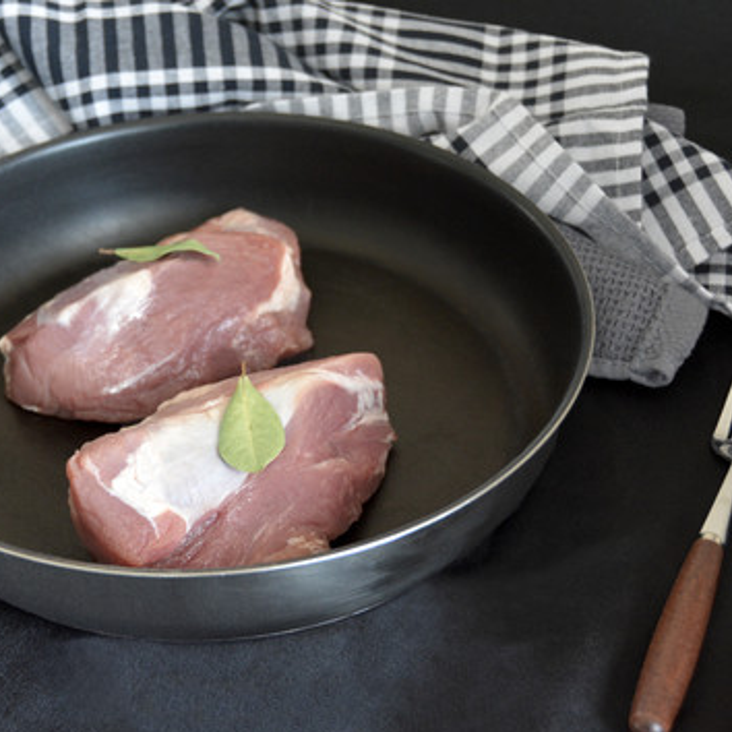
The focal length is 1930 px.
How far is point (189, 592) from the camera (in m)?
0.62
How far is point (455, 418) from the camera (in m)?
0.74
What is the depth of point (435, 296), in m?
0.81
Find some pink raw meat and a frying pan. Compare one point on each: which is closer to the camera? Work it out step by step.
Pink raw meat: pixel (224, 503), depth ≈ 66.1 cm
Frying pan: pixel (371, 294), depth ≈ 81.1 cm
Comparison: 66.1 < 81.1
Closer: pink raw meat
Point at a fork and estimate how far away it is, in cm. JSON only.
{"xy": [704, 561], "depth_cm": 65.3}
